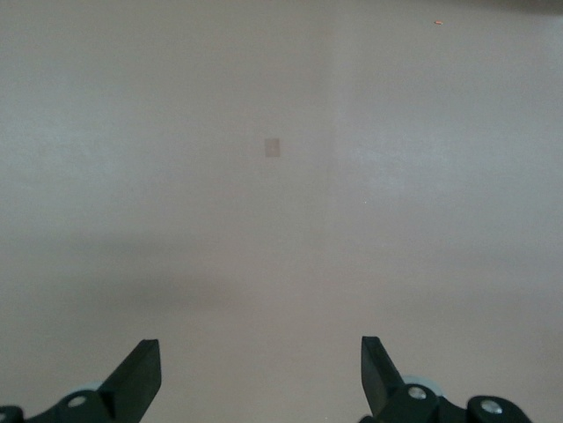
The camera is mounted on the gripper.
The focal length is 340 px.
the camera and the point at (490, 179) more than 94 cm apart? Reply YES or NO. NO.
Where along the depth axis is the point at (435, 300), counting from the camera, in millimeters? The depth is 583 mm.
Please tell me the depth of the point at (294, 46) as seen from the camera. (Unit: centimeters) It's roughly 53.9 cm from the lens.
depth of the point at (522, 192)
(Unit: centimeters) The camera is 57.4 cm from the point at (522, 192).
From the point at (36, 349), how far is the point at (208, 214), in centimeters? ~36.3 cm
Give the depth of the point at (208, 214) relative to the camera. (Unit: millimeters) Depth: 555 mm.
